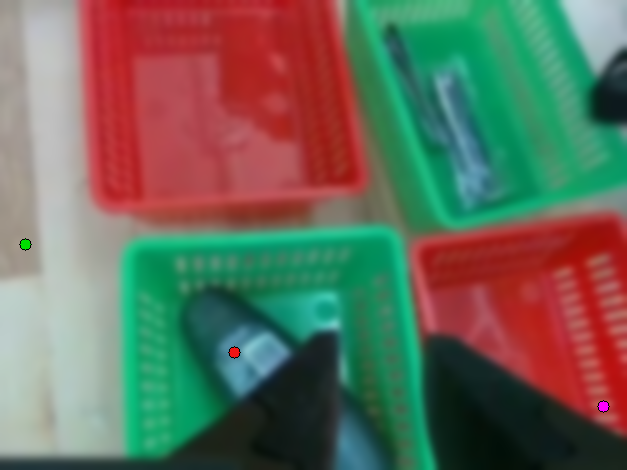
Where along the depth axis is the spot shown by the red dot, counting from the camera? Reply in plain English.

The distance from the camera to the spot shown by the red dot is 22.6 centimeters.

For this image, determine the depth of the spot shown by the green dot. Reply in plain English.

The depth of the spot shown by the green dot is 25.3 centimeters.

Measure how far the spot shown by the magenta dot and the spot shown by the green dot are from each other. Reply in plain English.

The estimated distance from the spot shown by the green dot to the spot shown by the magenta dot is 29.6 centimeters.

